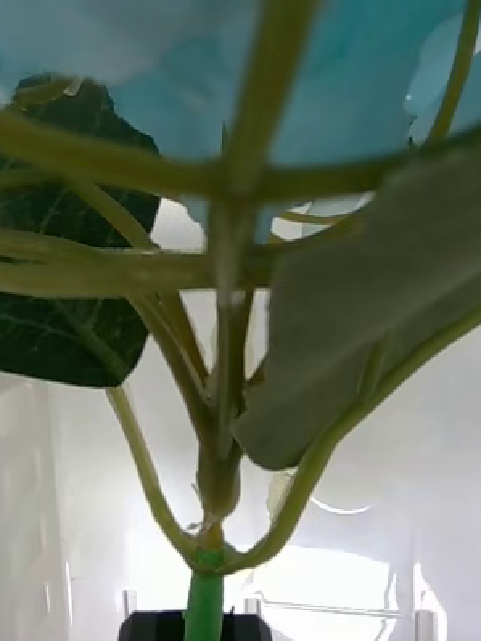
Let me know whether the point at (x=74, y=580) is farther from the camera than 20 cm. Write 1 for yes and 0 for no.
1

